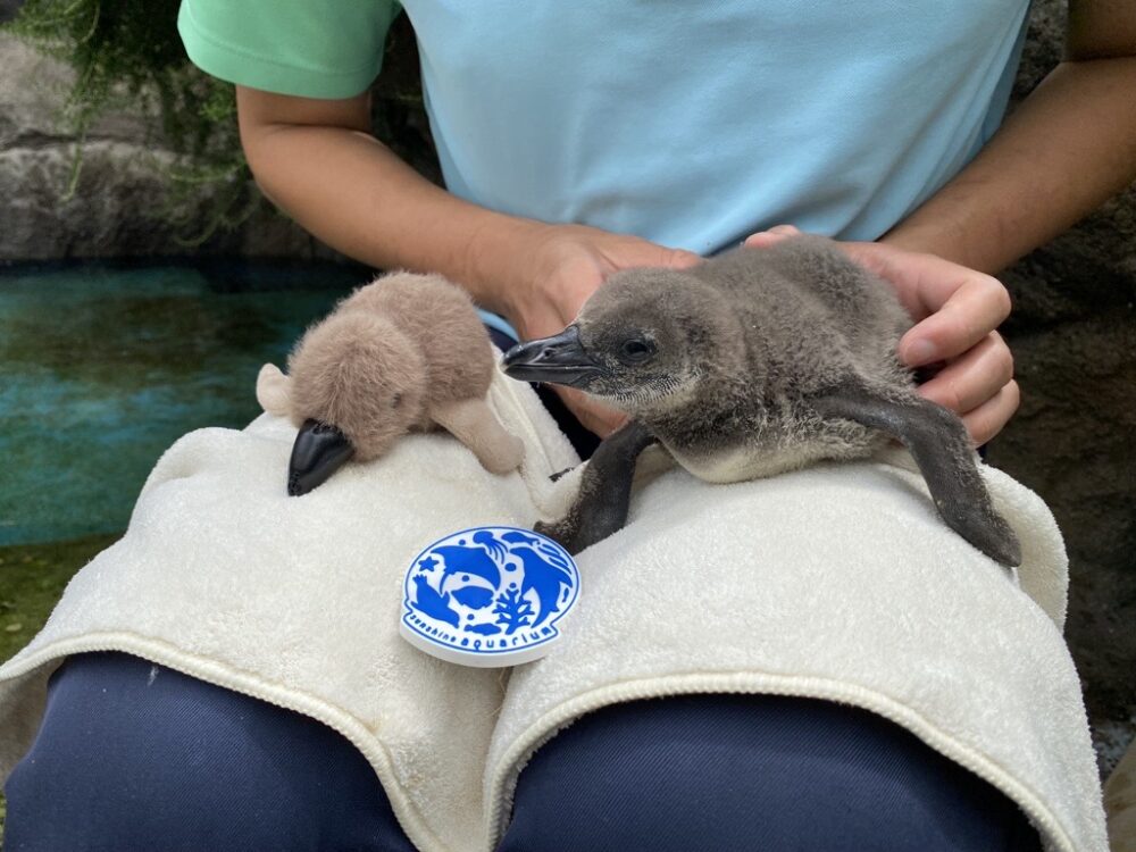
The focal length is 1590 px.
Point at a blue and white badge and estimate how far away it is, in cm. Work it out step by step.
Pixel: (487, 595)
Edge pixels: (403, 614), (578, 577)
Apparent size = sqrt((578 - 403)^2 + (614 - 577)^2) = 179 px
True size ≈ 6.6 cm
Depth = focal length * true size / apparent size = 1590 * 6.6 / 179 = 58.6 cm
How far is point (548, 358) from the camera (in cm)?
61.6
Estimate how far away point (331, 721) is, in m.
0.554
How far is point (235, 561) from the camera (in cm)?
58.8
